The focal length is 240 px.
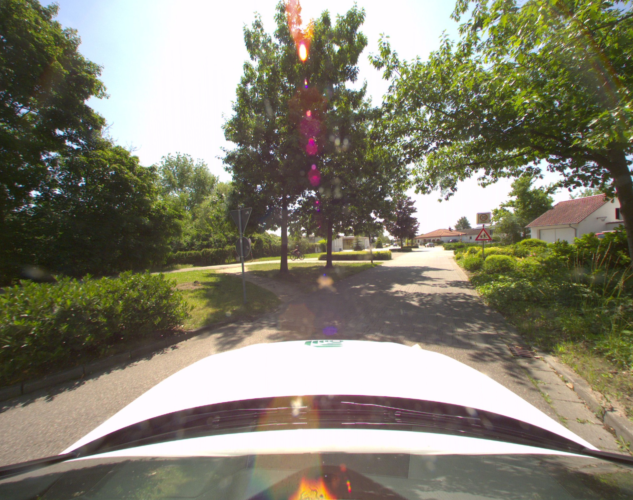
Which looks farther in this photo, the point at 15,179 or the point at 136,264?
the point at 136,264

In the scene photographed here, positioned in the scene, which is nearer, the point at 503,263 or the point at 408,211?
the point at 503,263

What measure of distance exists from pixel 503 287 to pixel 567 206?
2807 centimetres

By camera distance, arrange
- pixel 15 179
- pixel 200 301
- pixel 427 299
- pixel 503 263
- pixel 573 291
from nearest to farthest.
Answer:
pixel 573 291 → pixel 427 299 → pixel 200 301 → pixel 503 263 → pixel 15 179

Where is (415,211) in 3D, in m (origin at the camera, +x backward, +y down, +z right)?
(-42.08, -6.84, 17.64)

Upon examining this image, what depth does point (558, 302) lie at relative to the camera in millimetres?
4837

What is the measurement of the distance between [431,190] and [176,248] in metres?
24.5

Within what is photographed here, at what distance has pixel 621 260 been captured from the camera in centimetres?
643

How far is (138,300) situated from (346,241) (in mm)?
63065

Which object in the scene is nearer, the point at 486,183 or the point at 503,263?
the point at 503,263

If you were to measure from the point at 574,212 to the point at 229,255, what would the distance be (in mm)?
34150

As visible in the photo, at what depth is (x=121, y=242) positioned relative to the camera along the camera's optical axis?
15201 mm

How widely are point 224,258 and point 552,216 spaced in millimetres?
34077

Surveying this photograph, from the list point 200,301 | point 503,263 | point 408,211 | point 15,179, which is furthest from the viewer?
point 408,211

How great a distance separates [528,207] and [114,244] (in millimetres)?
43470

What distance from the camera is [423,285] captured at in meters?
8.84

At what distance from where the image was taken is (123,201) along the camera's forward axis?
14613 mm

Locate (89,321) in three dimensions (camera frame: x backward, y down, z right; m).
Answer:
(-3.50, 1.01, -3.26)

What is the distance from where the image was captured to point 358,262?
66.1 feet

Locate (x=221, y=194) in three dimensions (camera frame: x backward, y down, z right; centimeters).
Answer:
(-1074, -247, -425)

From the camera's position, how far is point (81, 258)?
13.3 meters

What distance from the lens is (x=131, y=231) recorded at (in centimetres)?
1482

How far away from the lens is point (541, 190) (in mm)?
28124
